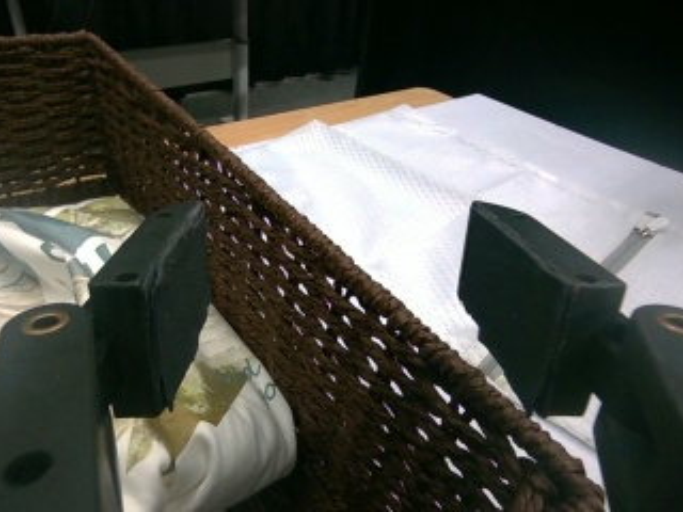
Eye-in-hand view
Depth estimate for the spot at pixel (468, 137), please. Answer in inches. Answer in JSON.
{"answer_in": 22.1}

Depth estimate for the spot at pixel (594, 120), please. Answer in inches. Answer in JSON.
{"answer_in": 35.3}

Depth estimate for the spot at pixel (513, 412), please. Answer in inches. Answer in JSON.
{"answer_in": 4.3}

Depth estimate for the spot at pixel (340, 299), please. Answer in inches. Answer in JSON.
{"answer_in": 6.0}

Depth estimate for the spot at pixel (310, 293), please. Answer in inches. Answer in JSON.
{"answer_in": 6.5}

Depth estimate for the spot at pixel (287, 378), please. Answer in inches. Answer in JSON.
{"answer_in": 7.9}

